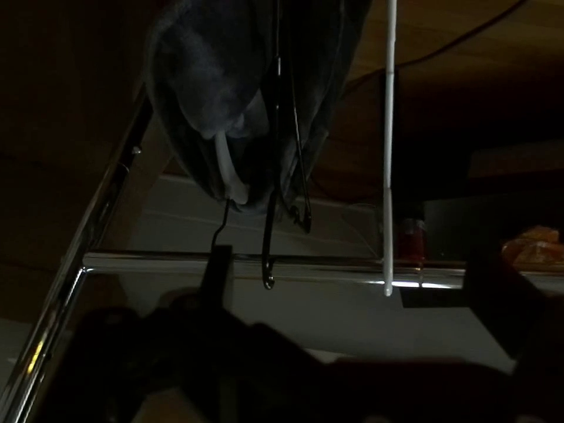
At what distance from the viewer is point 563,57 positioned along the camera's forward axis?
1057 mm

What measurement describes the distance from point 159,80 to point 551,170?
0.907 m

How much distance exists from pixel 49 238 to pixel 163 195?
0.660 meters

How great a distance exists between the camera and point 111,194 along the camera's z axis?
446 millimetres

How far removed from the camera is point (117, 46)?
0.736 meters

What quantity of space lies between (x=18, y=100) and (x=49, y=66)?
0.141 meters

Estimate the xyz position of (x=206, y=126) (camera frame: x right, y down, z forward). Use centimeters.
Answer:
(-6.5, -7.3, 36.7)

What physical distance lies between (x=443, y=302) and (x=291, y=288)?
459mm

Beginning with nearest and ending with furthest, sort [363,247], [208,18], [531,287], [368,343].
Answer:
[531,287] < [208,18] < [368,343] < [363,247]

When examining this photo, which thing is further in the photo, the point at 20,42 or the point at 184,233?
the point at 184,233

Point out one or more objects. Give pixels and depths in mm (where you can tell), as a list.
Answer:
- dark jacket (210, 70): 346 mm
- black hanger (271, 224)
- white hanger (389, 146)
- bottom railing (327, 269): 355 mm

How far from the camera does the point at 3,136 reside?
3.008ft

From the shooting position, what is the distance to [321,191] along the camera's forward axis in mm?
1520

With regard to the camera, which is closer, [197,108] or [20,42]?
[197,108]

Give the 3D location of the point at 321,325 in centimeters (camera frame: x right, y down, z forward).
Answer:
(12.1, 35.2, 133.0)

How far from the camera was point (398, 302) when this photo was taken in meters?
1.397

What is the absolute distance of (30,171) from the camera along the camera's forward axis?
3.285ft

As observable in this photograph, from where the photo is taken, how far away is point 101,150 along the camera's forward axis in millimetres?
899
